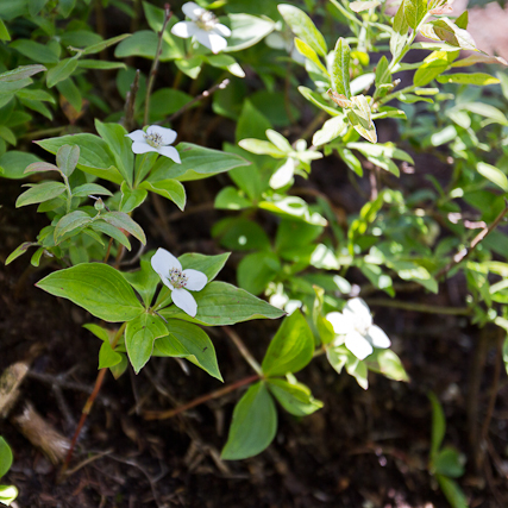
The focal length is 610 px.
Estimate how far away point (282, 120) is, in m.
0.41
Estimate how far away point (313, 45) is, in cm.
29.0
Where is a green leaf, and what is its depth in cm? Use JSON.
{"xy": [226, 306], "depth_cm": 25.0}
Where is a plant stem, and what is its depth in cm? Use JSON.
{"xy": [88, 408], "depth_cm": 28.5}
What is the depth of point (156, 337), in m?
0.23
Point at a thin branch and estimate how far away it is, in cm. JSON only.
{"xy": [475, 242], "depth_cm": 31.9}
